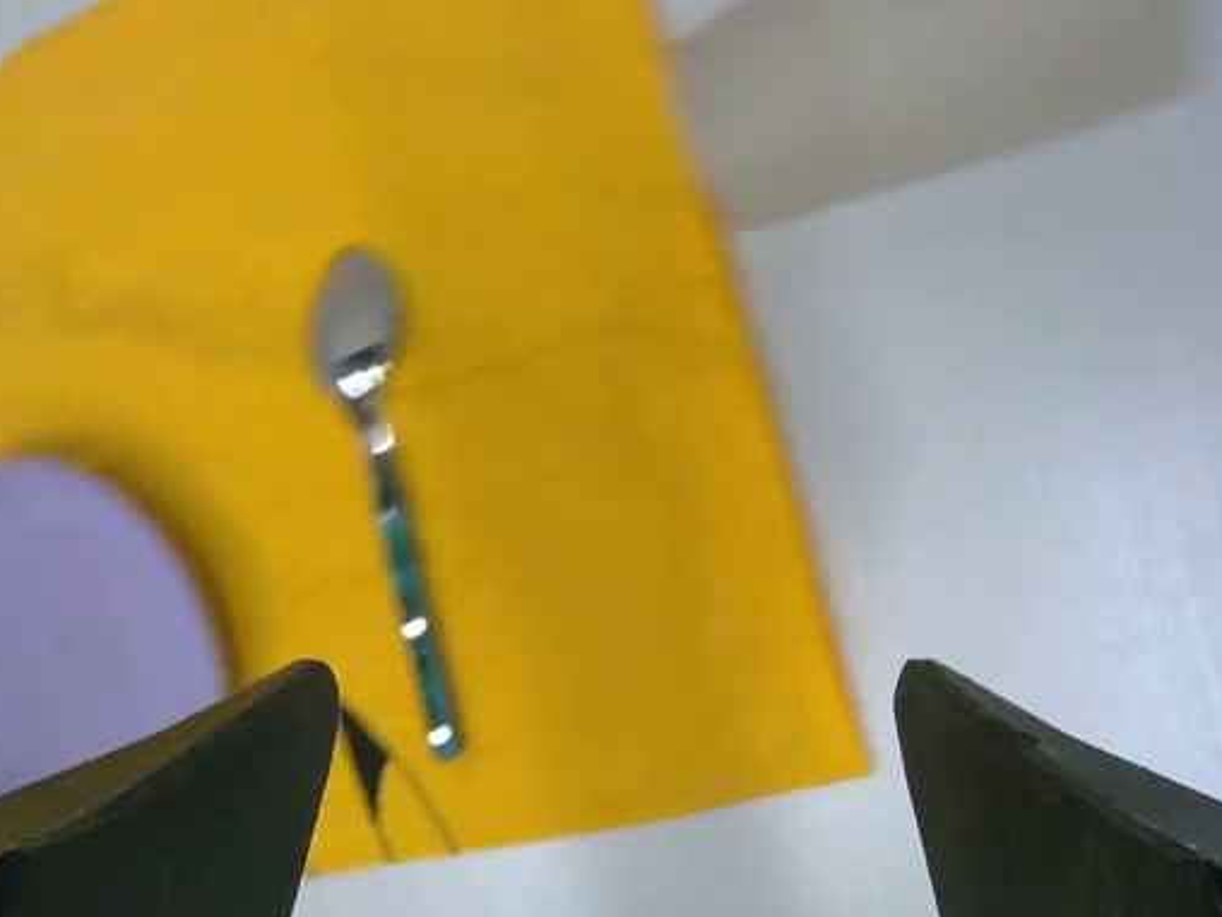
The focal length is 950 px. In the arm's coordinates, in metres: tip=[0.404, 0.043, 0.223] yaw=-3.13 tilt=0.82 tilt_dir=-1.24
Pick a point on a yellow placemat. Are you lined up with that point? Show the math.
Yellow placemat: pixel (104, 232)
Going straight down, the gripper lands at: (797, 551)
Gap right in the image ≈ -0.304 m
Gap up in the image ≈ 0.130 m
Image right, in the arm's axes = (cos(yaw), sin(yaw)) = (cos(-3.13), sin(-3.13)) = (-1.000, -0.012)
Image up, in the arm's axes = (-sin(yaw), cos(yaw)) = (0.012, -1.000)
Move = gap right × image right + gap up × image up = -0.304 × (-1.000, -0.012) + 0.130 × (0.012, -1.000) = (0.306, -0.126) m
Target = tip + move = (0.404, 0.043) + (0.306, -0.126) = (0.710, -0.083) m
Length of the move = √(0.306² + (-0.126)²) = 0.331 m
Lined up (within 0.02 m)? 0.331 ≥ 0.02, so no
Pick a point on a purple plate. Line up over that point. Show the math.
Purple plate: pixel (51, 629)
Going straight down, the gripper lands at: (797, 551)
Gap right in the image ≈ -0.357 m
Gap up in the image ≈ -0.052 m
Image right, in the arm's axes = (cos(yaw), sin(yaw)) = (cos(-3.13), sin(-3.13)) = (-1.000, -0.012)
Image up, in the arm's axes = (-sin(yaw), cos(yaw)) = (0.012, -1.000)
Move = gap right × image right + gap up × image up = -0.357 × (-1.000, -0.012) + (-0.052) × (0.012, -1.000) = (0.356, 0.056) m
Target = tip + move = (0.404, 0.043) + (0.356, 0.056) = (0.760, 0.099) m
Length of the move = √(0.356² + 0.056²) = 0.360 m
Lined up already (within 0.02 m)? 0.360 ≥ 0.02, so no
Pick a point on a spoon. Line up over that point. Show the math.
Spoon: pixel (357, 321)
Going straight down, the gripper lands at: (797, 551)
Gap right in the image ≈ -0.175 m
Gap up in the image ≈ 0.085 m
Image right, in the arm's axes = (cos(yaw), sin(yaw)) = (cos(-3.13), sin(-3.13)) = (-1.000, -0.012)
Image up, in the arm's axes = (-sin(yaw), cos(yaw)) = (0.012, -1.000)
Move = gap right × image right + gap up × image up = -0.175 × (-1.000, -0.012) + 0.085 × (0.012, -1.000) = (0.176, -0.083) m
Target = tip + move = (0.404, 0.043) + (0.176, -0.083) = (0.580, -0.040) m
Length of the move = √(0.176² + (-0.083)²) = 0.195 m
Lined up already (within 0.02 m)? 0.195 ≥ 0.02, so no
